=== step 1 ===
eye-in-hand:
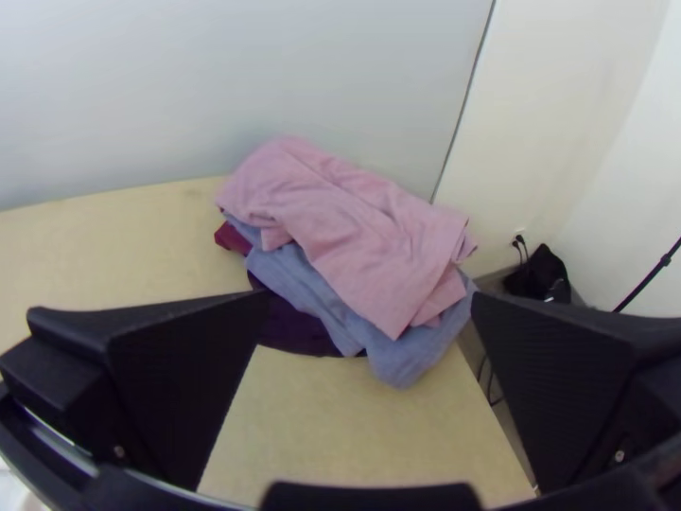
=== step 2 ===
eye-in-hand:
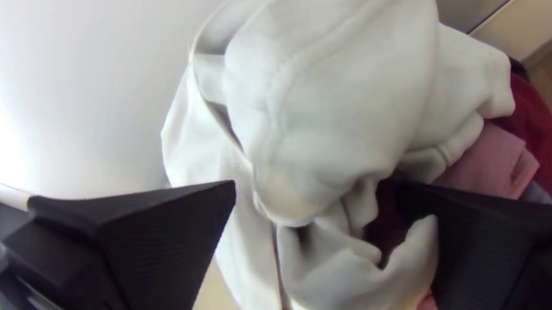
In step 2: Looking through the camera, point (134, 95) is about 56.5cm away.
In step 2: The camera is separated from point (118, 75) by 50.5cm.
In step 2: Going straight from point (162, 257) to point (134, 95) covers 59.8cm.
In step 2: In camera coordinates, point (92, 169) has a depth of 83.5cm.
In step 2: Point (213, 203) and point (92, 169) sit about 98.1cm from each other.
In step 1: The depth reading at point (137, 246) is 41.8cm.
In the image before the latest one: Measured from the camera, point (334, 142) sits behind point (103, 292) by 28.8cm.
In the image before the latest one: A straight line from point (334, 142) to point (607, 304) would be 155.3cm long.
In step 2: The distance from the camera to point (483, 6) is 41.2cm.
